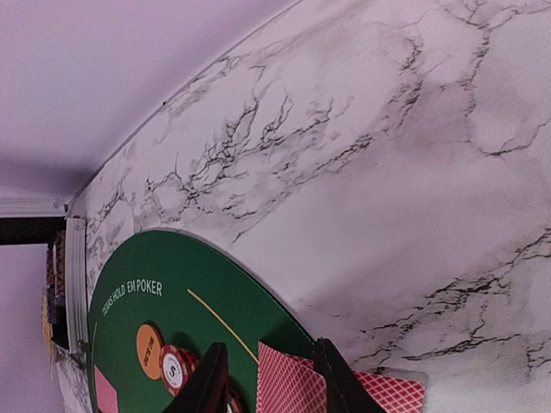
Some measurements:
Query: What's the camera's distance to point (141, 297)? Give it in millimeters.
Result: I'd estimate 242 mm.
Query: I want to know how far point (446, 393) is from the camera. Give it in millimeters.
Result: Point (446, 393) sits about 89 mm away.
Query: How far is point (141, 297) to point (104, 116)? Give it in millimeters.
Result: Approximately 223 mm.
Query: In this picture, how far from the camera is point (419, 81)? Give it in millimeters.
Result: Point (419, 81) sits about 117 mm away.
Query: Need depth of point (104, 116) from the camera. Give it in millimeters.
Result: It's 313 mm away.
